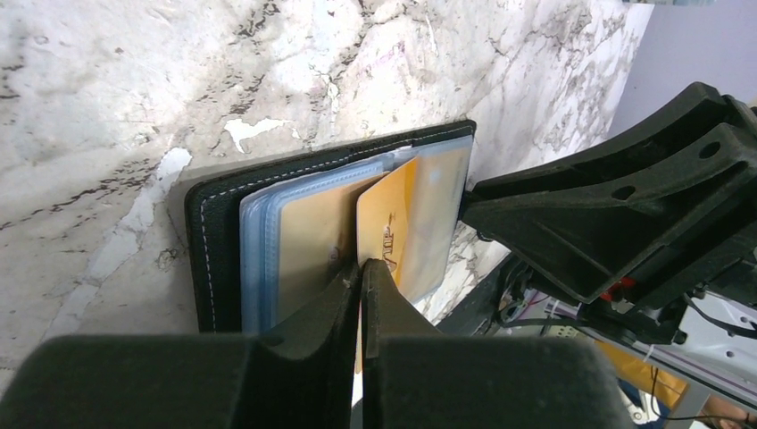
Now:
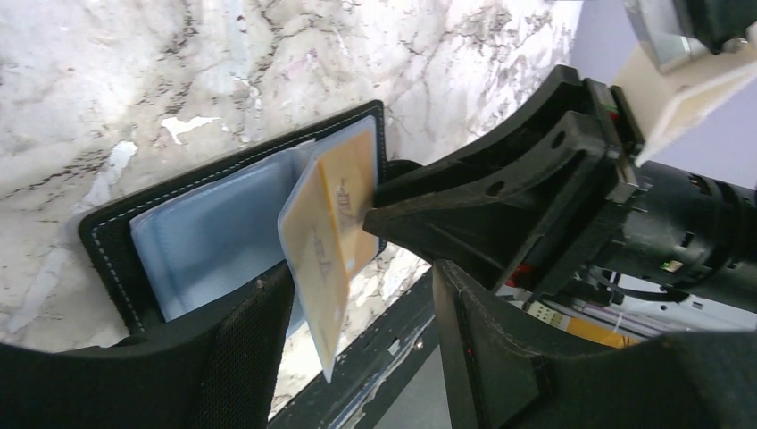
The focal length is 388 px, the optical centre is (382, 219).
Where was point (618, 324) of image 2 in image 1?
[649, 354]
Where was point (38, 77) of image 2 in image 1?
[75, 58]
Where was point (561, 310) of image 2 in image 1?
[590, 333]
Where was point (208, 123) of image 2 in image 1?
[277, 128]
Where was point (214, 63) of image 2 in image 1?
[293, 52]
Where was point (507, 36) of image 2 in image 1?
[584, 40]
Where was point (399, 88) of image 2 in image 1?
[478, 92]
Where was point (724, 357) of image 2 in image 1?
on the gripper
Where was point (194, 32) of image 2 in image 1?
[275, 10]
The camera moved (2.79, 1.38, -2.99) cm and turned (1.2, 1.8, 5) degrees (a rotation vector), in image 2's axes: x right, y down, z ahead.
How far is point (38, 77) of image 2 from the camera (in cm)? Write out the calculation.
In image 1: (75, 58)
Lens distortion: small
Without the rotation = (75, 58) rotated by (-1.2, -1.8, -5) degrees = (44, 92)
Disparity in y = 92 - 77 = 15 px
Pixels from centre = 92 - 219 = -127 px
Depth = (focal length · move down - pixels from centre · move ahead) / disparity = (388 · 1.38 - (-127) · (-2.99)) / 15 = (535.44 - 379.73) / 15 = 155.71 / 15 = 10.4 cm
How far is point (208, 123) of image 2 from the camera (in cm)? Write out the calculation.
In image 1: (277, 128)
Lens distortion: small
Without the rotation = (277, 128) rotated by (-1.2, -1.8, -5) degrees = (257, 146)
Disparity in x = 257 - 208 = 49 px
Pixels from centre = 257 - 382 = -125 px
Depth = (focal length · move right - pixels from centre · move ahead) / disparity = (388 · 2.79 - (-125) · (-2.99)) / 49 = (1082.52 - 373.75) / 49 = 708.77 / 49 = 14.5 cm
